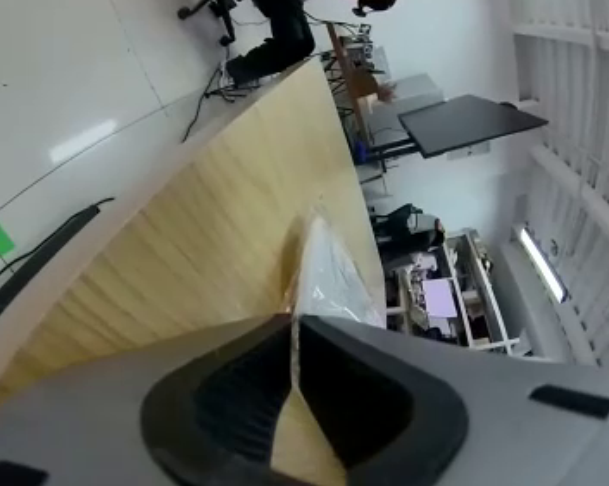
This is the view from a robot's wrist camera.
nearer item, the spot at pixel (404, 276) vs the counter @ (187, 250)	the counter @ (187, 250)
3D dist the counter @ (187, 250) to the spot at pixel (458, 193)	4.14 m
additional distance the spot at pixel (489, 149) beyond the spot at pixel (483, 57)	0.64 m
